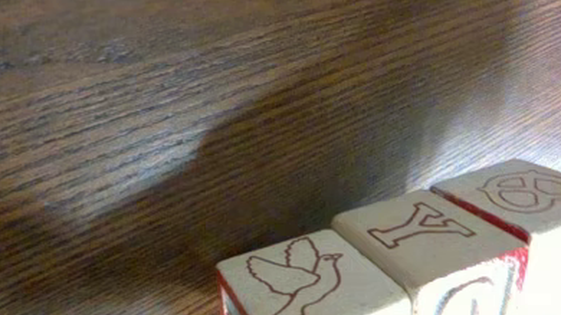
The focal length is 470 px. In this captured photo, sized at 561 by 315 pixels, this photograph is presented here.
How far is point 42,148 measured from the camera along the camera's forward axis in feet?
0.240

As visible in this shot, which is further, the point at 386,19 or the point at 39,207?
the point at 386,19

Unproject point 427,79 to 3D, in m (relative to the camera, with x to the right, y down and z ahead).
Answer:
(0.041, -0.022, 0.139)

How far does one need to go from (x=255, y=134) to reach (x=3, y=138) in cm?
5.0

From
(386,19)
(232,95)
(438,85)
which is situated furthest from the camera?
(438,85)

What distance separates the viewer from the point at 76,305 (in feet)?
0.277

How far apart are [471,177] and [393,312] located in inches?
2.14

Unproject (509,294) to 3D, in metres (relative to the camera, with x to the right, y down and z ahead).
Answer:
(0.048, 0.029, 0.103)

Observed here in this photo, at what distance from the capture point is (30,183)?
2.88 inches

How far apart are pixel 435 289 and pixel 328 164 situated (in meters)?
0.042

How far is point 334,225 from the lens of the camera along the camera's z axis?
113 millimetres

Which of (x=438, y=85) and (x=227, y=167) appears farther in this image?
(x=438, y=85)

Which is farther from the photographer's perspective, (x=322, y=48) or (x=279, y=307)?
(x=322, y=48)

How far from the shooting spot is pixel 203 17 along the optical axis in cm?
8.7

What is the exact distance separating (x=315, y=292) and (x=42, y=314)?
52mm

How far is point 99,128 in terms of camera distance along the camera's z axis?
0.259ft

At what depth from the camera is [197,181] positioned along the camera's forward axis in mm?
95

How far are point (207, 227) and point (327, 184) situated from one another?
37mm

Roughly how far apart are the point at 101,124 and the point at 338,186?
0.068 meters

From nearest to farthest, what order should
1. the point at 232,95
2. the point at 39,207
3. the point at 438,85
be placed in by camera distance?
the point at 39,207
the point at 232,95
the point at 438,85

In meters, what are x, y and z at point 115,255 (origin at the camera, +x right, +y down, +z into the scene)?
(-0.032, 0.019, 0.087)

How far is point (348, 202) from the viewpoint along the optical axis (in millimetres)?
131

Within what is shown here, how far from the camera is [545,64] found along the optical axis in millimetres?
187
